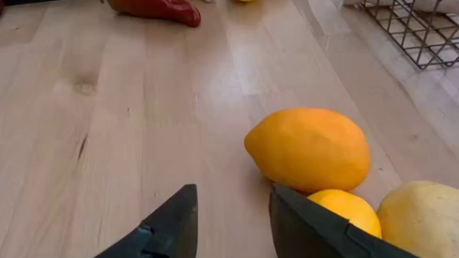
(1) From the camera's view, to catch the orange fruit seen at [308, 148] before it topples sideways into the pale yellow fruit seen at [437, 218], put the support on its right or left side?
Solution: Right.
(2) If the robot collected items in top-down order as shown in the photo, which of the pale yellow fruit seen at [437, 218] or the orange fruit seen at [308, 148] would be collected earlier?
Solution: The orange fruit.
(3) If I want to set a napkin beside the orange fruit seen at [308, 148] on the side away from the pale yellow fruit seen at [437, 218], which side of the orange fruit seen at [308, 148] is that in the image, left or right?
Solution: Left.
(4) Suppose the image is a map with north at the top. Is the pale yellow fruit seen at [437, 218] north of the orange fruit seen at [308, 148]?
Solution: No.
